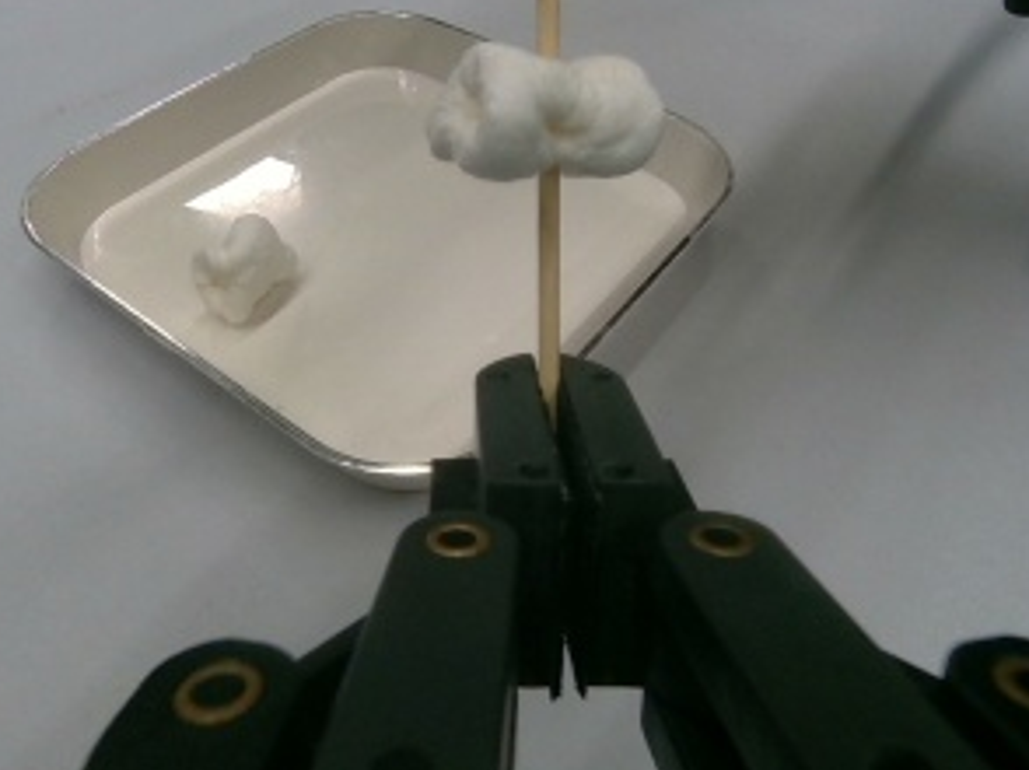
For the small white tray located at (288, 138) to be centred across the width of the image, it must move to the right.
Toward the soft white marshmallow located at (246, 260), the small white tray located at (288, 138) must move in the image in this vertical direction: down.
